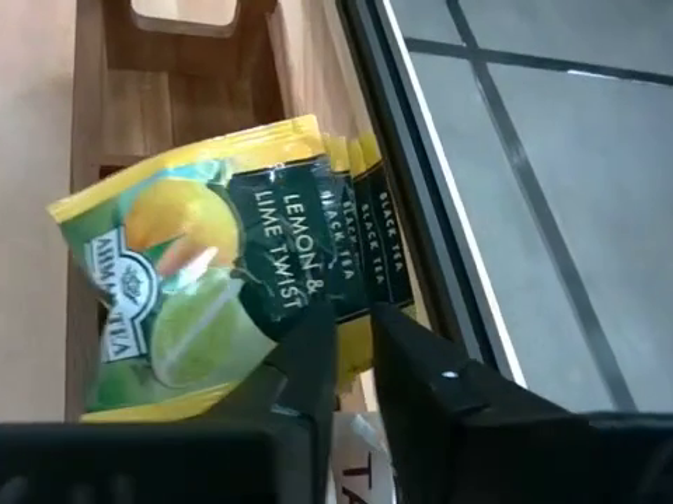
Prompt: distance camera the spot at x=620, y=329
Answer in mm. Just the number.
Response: 1432

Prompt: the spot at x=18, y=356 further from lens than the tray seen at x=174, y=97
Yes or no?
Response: no

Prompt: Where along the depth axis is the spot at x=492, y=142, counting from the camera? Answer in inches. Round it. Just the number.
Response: 62

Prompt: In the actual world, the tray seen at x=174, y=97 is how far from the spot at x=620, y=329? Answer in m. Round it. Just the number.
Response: 1.58

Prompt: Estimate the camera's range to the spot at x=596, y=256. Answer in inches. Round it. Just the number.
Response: 60

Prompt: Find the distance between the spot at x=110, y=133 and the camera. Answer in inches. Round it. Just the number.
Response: 8

